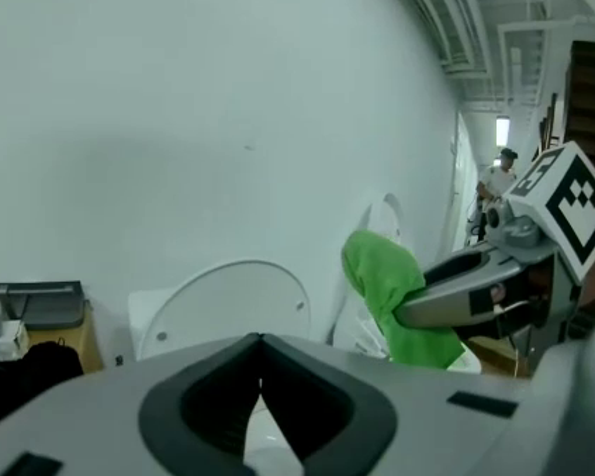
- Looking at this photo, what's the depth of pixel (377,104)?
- Approximately 0.906 m.
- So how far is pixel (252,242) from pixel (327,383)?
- It comes to 0.552 m.
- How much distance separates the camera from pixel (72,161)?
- Pixel (72,161) sits about 0.255 m away.
